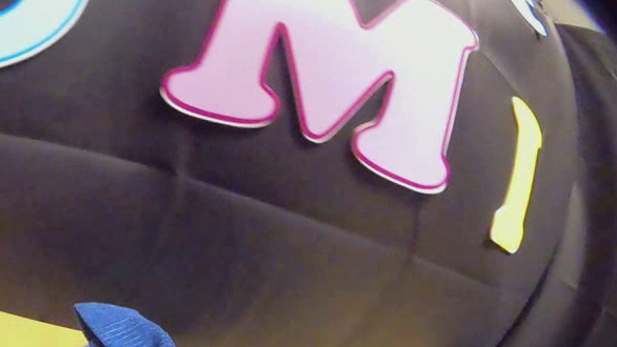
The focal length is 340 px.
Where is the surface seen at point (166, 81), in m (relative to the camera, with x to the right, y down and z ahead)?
(-0.124, -0.105, 0.292)

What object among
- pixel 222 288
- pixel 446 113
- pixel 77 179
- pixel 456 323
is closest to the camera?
pixel 77 179

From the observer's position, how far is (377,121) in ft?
1.248

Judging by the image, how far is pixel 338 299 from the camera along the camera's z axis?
41.1 centimetres

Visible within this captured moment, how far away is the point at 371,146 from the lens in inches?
15.02

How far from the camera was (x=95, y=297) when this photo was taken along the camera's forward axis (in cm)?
29.4

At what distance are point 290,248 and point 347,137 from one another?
153 millimetres

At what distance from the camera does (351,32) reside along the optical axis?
0.355 meters

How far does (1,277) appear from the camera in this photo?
244 millimetres

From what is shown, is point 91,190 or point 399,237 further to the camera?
point 399,237

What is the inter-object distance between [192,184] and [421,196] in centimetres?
28.3

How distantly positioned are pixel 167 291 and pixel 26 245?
173mm

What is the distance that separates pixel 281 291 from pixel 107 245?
210mm

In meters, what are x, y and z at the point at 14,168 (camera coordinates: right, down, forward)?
(-0.279, -0.023, 0.239)

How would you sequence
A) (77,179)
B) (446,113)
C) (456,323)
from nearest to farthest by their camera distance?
(77,179) < (446,113) < (456,323)

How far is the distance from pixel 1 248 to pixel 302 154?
0.352m

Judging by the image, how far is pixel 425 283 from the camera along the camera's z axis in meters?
0.468

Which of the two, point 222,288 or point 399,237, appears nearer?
point 222,288

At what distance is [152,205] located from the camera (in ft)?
0.998

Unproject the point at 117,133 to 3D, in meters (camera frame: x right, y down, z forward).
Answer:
(-0.174, -0.051, 0.280)

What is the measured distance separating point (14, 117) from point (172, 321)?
0.318m

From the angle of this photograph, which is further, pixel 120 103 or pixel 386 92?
pixel 386 92

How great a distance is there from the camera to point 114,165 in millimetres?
283
